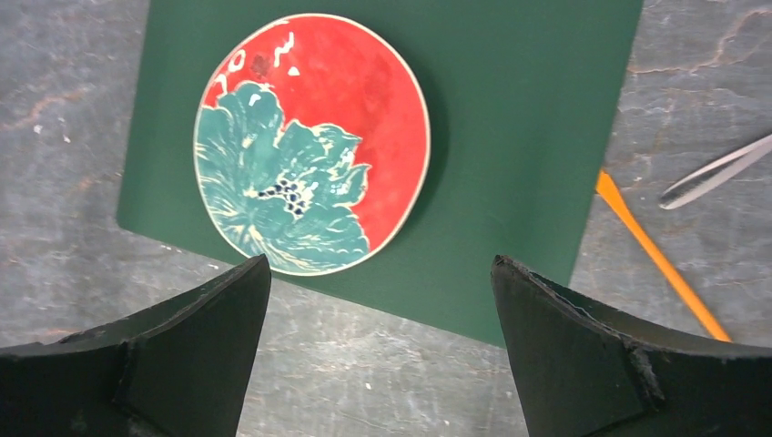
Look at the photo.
1. How far ahead along the tool axis is the thin orange stick from the TCP (m)? Just the number.
0.119
2. Would you say the plate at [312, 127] is left or right of the gripper?
left
3. Sideways distance, fingertips to the thin orange stick (m)? Just the number. Use signs: + is left.
-0.166
4. Robot, how far forward along the gripper's pointing direction is the plate from your fingertips (m)? Just the number.
0.196
